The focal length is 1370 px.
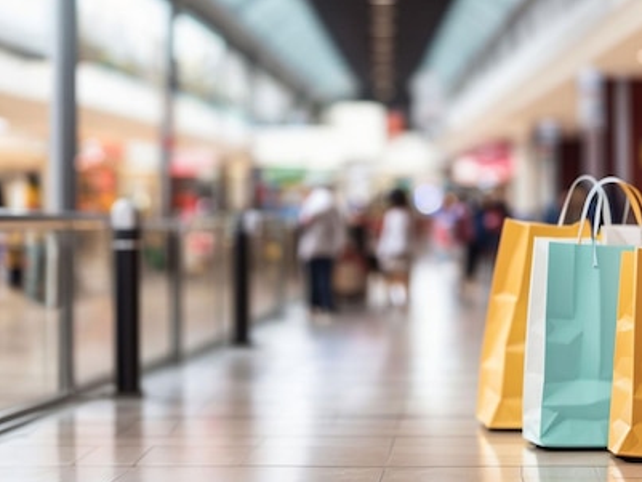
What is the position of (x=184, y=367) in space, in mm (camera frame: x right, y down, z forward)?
(-1166, 1084, 11821)

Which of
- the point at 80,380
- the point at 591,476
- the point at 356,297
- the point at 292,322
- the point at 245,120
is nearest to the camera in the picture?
the point at 591,476

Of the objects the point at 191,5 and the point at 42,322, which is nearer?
the point at 42,322

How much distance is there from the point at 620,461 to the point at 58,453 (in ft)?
9.38

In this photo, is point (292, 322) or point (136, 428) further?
point (292, 322)

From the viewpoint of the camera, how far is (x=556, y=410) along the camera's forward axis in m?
6.93

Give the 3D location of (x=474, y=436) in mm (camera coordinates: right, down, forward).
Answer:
(847, 1076, 7573)

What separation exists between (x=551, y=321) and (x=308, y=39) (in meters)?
25.5

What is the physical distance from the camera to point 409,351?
1272cm

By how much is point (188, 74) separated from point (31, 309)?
12.5 metres

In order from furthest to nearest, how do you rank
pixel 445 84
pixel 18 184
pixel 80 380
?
pixel 445 84 → pixel 18 184 → pixel 80 380

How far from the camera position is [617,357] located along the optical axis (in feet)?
21.9

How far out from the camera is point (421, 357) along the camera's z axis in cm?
1210

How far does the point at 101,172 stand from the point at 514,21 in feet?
32.2

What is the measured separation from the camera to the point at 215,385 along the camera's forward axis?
33.9 ft

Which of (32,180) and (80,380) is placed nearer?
(80,380)

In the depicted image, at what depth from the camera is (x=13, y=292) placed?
31.1 ft

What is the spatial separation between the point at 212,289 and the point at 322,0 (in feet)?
28.9

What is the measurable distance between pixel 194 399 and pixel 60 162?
147 inches

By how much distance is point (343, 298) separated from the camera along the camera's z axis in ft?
65.6

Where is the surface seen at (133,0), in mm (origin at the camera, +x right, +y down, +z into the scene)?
(-2334, -2993, 17128)

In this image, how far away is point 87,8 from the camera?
15.1m

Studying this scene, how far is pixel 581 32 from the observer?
59.2 feet
